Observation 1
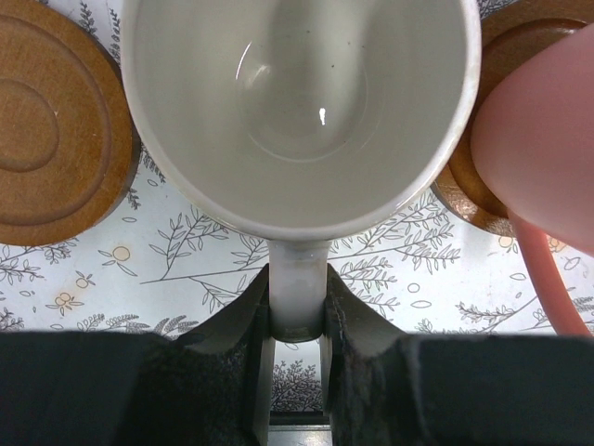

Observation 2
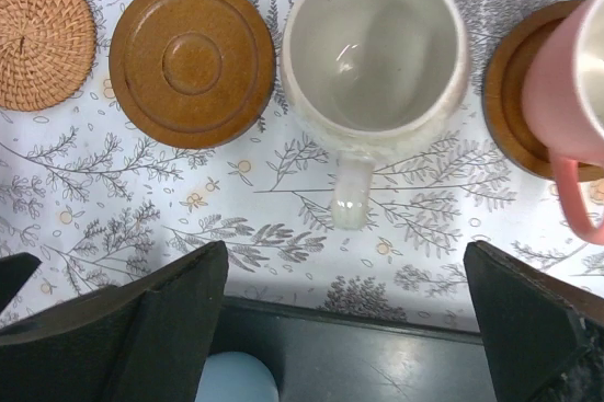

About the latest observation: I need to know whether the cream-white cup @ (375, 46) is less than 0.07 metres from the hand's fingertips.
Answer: no
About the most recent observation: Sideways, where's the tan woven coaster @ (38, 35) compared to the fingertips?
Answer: left by 0.208 metres
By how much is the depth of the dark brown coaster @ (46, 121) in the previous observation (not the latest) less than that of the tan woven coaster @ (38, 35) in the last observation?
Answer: 0.121 metres
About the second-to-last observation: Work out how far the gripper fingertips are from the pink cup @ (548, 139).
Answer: 0.096 metres
